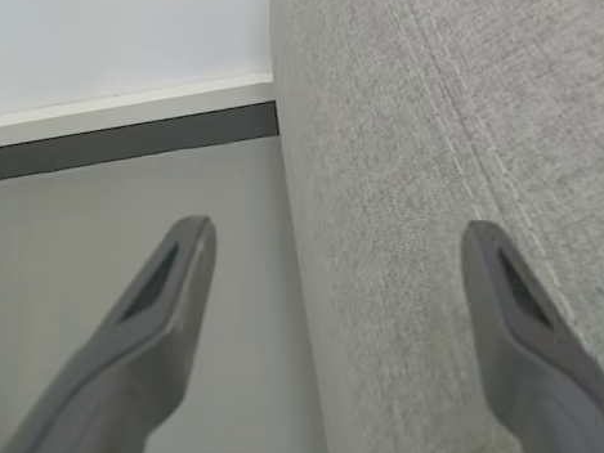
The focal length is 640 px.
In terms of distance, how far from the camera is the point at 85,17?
0.497m

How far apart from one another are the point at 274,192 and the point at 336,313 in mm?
401

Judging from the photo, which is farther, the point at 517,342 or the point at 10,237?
the point at 10,237

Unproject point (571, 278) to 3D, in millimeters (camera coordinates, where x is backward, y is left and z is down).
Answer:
(-104, -45, 9)

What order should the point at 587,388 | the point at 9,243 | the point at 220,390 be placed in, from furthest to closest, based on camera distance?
the point at 9,243, the point at 220,390, the point at 587,388

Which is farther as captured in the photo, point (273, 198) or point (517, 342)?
point (273, 198)

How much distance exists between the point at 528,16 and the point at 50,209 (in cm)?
51.4

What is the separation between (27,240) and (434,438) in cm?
50.7

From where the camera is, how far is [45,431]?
70mm

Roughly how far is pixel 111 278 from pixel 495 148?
44.2cm

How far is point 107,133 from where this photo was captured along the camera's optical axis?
58.1 centimetres

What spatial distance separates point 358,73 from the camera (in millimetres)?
174

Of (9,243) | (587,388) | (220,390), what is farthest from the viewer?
(9,243)

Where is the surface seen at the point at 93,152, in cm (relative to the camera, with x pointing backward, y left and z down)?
(-59.3, 19.6, -7.0)

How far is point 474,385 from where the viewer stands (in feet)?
0.361

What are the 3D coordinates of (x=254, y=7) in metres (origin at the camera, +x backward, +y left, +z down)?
(-0.505, 0.041, -0.179)

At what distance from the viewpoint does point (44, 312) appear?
1.650ft

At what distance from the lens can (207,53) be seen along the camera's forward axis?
0.536 m

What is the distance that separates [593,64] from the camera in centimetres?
12.2

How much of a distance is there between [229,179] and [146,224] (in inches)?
3.31

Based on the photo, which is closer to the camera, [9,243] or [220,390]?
[220,390]

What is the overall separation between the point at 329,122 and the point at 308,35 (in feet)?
0.164

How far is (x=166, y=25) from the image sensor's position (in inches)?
20.09
